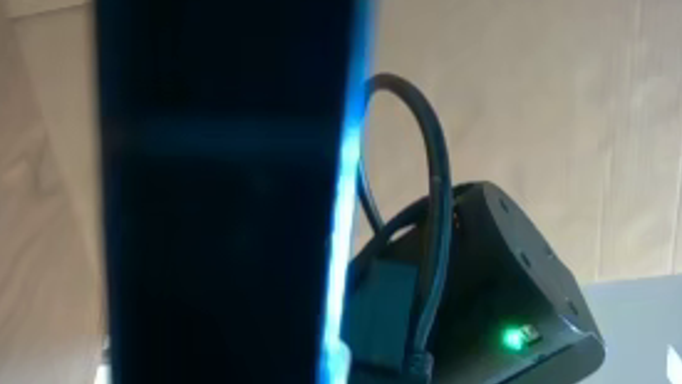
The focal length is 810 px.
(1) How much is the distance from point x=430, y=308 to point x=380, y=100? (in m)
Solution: 0.639
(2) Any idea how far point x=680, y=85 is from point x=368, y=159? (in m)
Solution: 0.313
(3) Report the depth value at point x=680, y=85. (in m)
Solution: 0.879
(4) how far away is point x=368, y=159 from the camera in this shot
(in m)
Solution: 0.909
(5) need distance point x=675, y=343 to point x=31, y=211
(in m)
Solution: 4.063
